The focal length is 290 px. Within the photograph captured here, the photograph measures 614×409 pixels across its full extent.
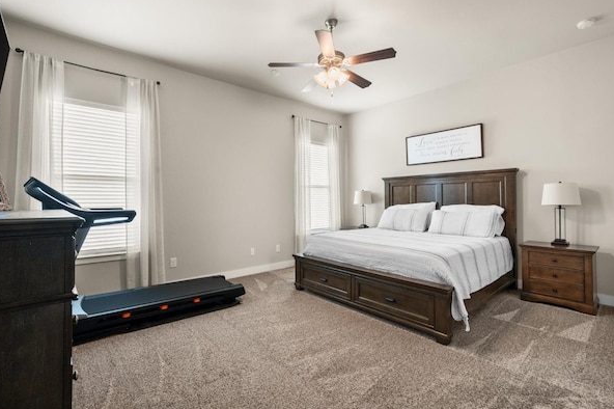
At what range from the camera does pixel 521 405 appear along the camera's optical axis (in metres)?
1.66

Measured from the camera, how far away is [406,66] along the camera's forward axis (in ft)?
12.9

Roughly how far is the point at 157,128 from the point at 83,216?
7.68ft

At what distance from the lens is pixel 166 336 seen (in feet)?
8.46

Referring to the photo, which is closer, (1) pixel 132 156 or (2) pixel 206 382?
(2) pixel 206 382

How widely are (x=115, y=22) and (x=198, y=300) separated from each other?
9.64ft

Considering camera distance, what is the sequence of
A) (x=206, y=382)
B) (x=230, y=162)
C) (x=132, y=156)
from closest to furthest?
(x=206, y=382) < (x=132, y=156) < (x=230, y=162)

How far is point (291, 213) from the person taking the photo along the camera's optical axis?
5.25 m

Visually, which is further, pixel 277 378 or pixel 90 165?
pixel 90 165

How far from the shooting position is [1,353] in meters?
0.85

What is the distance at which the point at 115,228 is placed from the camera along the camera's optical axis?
137 inches

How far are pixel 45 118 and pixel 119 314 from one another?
85.7 inches

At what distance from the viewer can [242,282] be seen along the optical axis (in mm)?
4209

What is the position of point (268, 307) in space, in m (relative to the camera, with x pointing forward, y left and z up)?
(3.24, 0.43, -1.15)

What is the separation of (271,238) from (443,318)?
10.3 feet

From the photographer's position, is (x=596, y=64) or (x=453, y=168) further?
(x=453, y=168)

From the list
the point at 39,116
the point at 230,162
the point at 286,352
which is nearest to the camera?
the point at 286,352

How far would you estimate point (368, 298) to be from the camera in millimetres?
3011

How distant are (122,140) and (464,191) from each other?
15.2ft

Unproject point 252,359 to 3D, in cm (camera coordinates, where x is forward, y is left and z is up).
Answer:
(220, 41, -117)

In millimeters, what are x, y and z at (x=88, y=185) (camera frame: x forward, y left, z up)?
(3352, 2478, 216)

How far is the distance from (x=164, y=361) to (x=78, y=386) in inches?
20.0

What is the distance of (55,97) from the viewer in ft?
10.3
